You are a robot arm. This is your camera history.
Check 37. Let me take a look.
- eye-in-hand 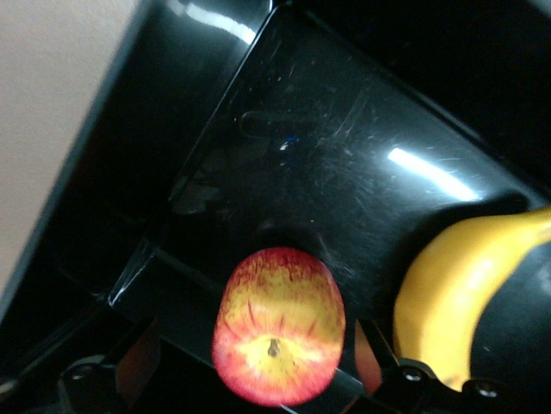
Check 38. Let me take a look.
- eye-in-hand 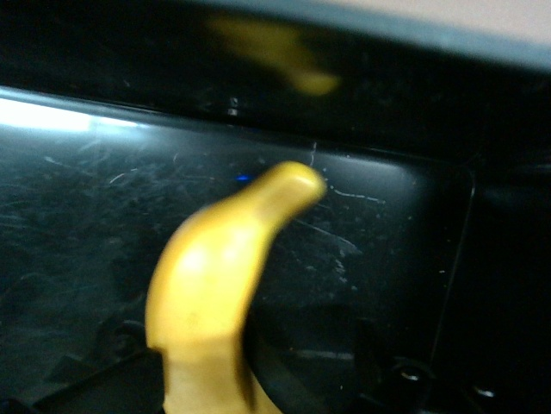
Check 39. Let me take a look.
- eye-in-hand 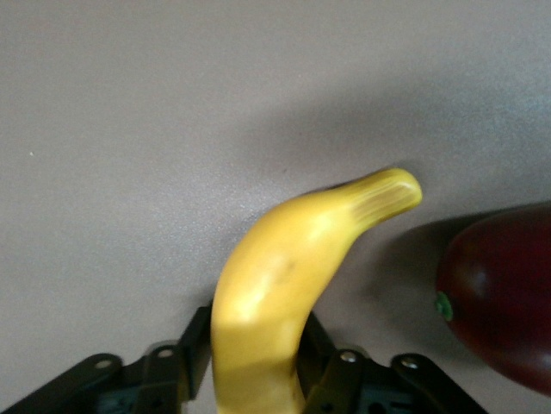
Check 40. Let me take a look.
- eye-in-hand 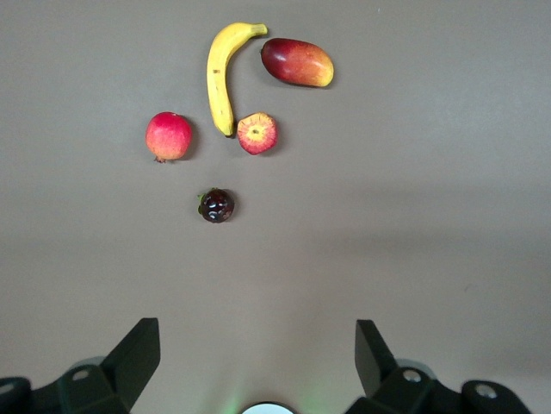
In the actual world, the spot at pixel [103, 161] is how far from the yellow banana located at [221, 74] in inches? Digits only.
10.8
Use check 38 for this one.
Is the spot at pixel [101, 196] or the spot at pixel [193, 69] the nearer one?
spot at pixel [193, 69]
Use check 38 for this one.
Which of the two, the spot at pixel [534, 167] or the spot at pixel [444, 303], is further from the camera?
spot at pixel [444, 303]
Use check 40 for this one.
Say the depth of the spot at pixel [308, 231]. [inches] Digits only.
24.8
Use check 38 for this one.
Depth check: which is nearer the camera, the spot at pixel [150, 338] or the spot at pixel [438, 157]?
spot at pixel [150, 338]
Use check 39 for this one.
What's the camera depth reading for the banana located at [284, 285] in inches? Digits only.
4.6
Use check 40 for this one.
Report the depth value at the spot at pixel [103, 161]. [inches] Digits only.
24.3
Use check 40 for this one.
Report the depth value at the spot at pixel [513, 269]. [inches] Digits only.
24.7
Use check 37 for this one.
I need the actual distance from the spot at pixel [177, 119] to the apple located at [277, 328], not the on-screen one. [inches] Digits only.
4.1
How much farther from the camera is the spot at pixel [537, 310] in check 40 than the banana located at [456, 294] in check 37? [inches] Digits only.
18.5
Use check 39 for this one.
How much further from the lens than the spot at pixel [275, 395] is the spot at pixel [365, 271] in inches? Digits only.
1.0
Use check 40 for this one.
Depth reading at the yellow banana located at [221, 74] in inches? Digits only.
21.6
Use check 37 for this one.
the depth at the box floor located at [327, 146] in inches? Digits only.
7.6
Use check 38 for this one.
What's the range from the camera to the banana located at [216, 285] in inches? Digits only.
5.0
